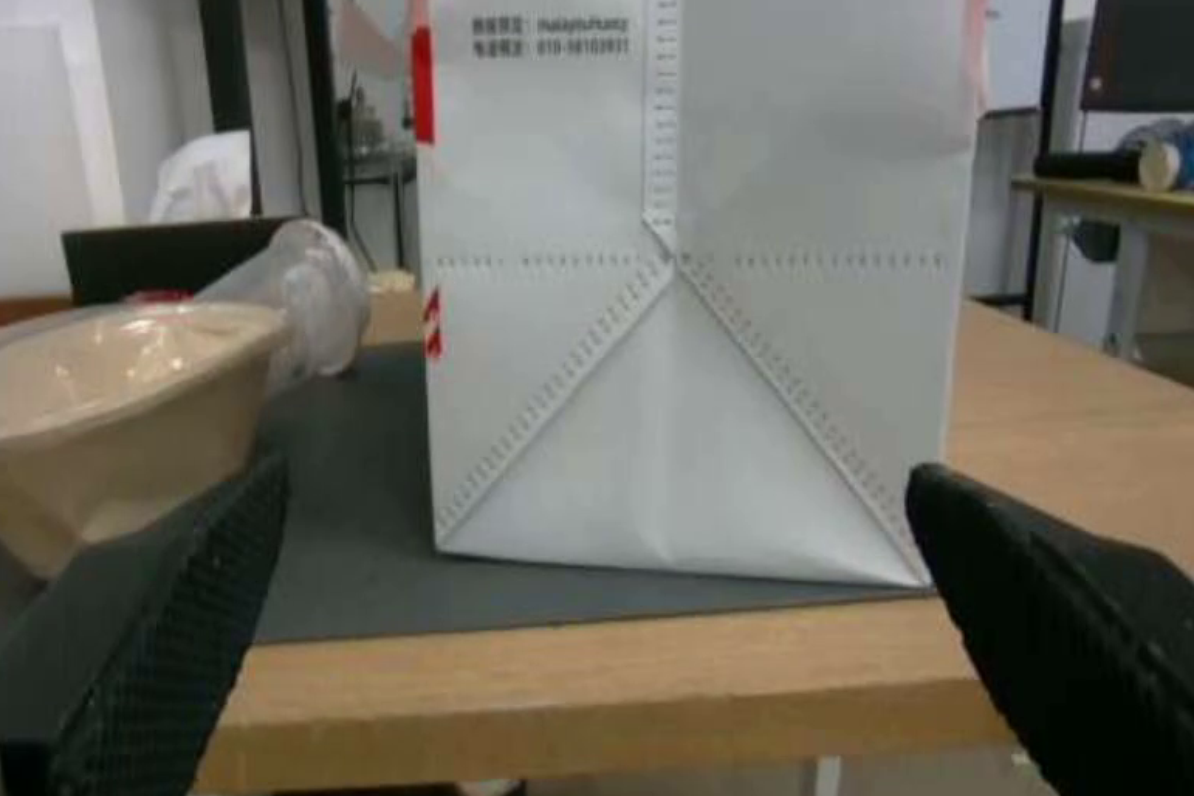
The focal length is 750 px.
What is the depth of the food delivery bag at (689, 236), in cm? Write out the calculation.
Actual size: about 18.1 cm
Edges: (420, 236), (965, 236)
Apparent size = 965 - 420 = 545 px
Distance from the camera = focal length * actual size / apparent size = 750 * 18.1 / 545 = 24.9 cm
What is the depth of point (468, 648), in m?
0.258
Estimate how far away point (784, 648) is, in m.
0.244
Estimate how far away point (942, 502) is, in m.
0.108
